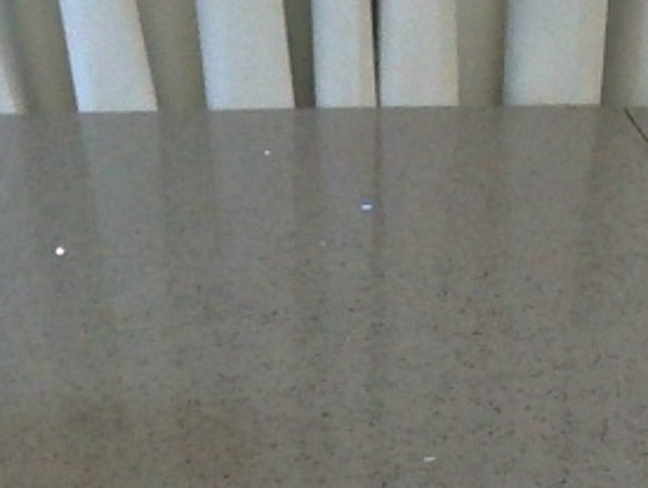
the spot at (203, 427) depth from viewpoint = 0.381 m
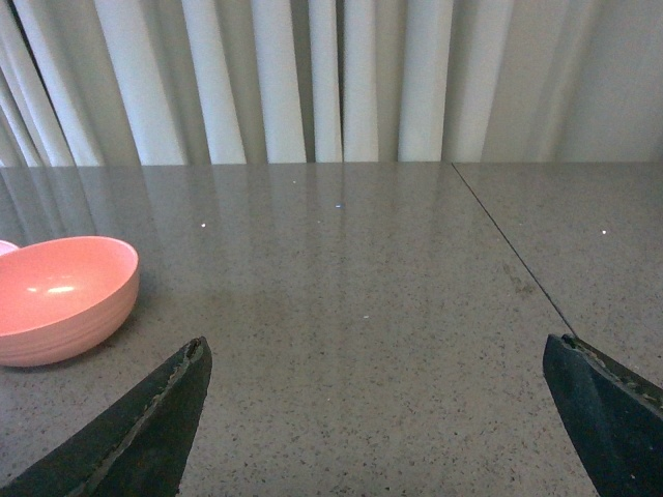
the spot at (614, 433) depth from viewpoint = 0.078 m
